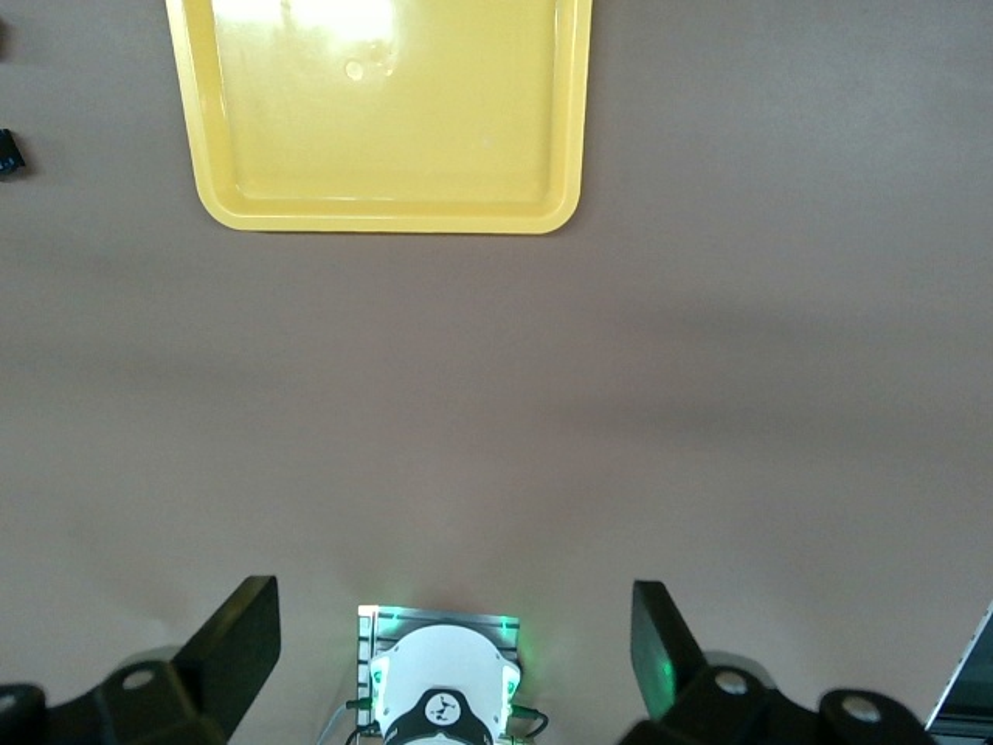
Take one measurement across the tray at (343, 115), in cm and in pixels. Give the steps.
Actual size ≈ 33.4 cm
Edge pixels: (185, 116), (584, 116)
Apparent size = 584 - 185 = 399 px
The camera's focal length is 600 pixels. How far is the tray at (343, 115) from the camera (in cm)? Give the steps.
Depth = focal length * actual size / apparent size = 600 * 33.4 / 399 = 50.2 cm
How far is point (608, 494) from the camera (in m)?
0.67
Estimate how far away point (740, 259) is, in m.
0.57
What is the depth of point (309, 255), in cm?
56.7
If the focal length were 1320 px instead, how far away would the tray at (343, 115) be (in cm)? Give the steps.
Depth = focal length * actual size / apparent size = 1320 * 33.4 / 399 = 110.5 cm
